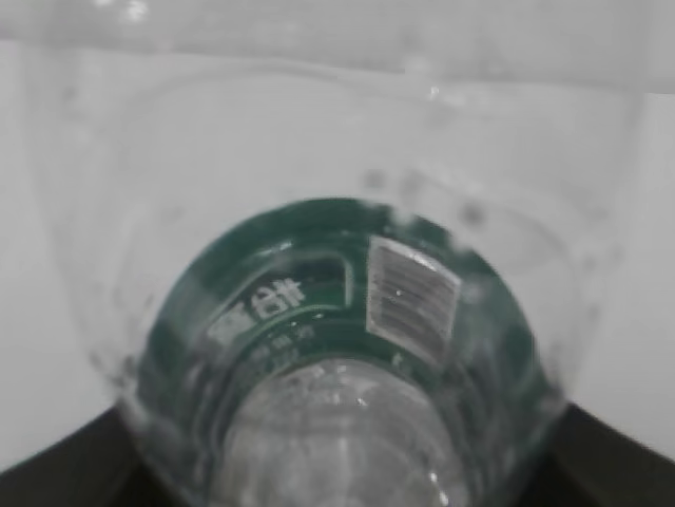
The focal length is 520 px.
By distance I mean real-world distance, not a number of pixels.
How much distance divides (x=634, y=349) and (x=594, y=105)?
0.624ft

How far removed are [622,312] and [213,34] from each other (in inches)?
12.27

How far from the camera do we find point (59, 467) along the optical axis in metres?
0.067

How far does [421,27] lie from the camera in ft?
1.149

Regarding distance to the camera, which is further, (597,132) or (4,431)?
(597,132)

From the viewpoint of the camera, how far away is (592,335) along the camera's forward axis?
175mm

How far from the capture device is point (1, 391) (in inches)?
6.14

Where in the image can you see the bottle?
(338, 350)

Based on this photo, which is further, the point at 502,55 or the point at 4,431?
the point at 502,55

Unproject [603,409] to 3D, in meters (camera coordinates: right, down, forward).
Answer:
(0.077, 0.051, 0.153)

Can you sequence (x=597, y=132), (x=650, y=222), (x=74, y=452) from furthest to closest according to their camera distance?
(x=597, y=132), (x=650, y=222), (x=74, y=452)

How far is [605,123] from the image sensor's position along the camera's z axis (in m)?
0.293

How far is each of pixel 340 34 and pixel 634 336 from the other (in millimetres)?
270

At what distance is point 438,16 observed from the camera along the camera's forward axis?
34.6cm

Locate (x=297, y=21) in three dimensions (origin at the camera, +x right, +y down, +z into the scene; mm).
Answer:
(-29, -147, 359)

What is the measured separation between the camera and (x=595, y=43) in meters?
0.341

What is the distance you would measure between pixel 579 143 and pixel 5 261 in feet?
0.896

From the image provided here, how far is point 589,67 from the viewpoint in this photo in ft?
1.139
